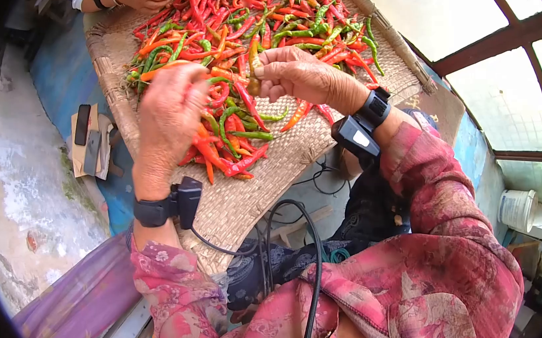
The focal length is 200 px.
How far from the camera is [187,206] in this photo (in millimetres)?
235

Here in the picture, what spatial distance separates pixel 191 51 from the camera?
1.015 ft

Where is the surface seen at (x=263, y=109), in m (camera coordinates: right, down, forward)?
(-0.015, -0.116, 0.386)

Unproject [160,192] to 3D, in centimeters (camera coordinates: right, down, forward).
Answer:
(-12.3, 2.7, 20.3)

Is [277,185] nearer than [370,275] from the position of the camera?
No

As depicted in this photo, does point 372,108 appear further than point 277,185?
No

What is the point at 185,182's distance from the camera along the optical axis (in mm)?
237

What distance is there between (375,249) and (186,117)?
316 mm

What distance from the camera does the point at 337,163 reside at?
724mm

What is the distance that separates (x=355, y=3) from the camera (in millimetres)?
335

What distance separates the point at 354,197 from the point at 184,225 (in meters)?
0.332

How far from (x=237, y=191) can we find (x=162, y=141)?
0.642 ft

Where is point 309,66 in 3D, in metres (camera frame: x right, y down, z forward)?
(0.045, -0.122, 0.218)

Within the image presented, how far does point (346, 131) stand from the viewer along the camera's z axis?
23.4 centimetres

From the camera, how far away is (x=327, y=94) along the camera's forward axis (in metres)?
0.245

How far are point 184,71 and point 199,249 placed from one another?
0.253 m

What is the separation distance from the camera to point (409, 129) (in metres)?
0.221

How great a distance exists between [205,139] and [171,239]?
154 millimetres

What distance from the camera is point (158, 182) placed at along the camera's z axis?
0.645 ft

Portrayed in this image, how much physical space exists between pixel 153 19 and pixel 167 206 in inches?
18.62
